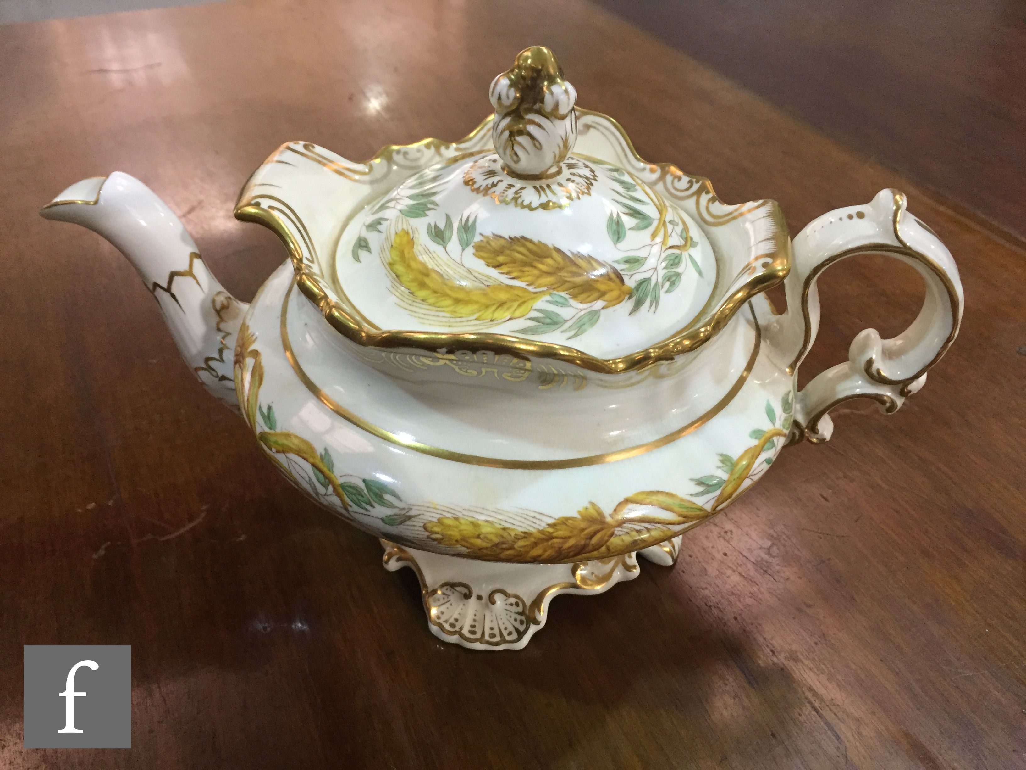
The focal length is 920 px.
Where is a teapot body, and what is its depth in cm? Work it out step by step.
Pixel: (509, 436)
Edge pixels: (246, 416), (776, 453)
Size in the image = √((776 − 246)² + (453 − 416)²) = 531 px
Physical size ≈ 15.0 cm
Depth = focal length × physical size ÷ size in the image = 920 × 15.0 ÷ 531 = 26.0 cm
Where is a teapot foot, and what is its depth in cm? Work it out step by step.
Pixel: (502, 591)
Edge pixels: (387, 569), (670, 563)
Size in the image = √((670 − 387)² + (569 − 563)²) = 283 px
Physical size ≈ 10.2 cm
Depth = focal length × physical size ÷ size in the image = 920 × 10.2 ÷ 283 = 33.2 cm
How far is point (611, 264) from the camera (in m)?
0.269
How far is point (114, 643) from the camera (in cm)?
32.0
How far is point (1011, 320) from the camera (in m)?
0.425
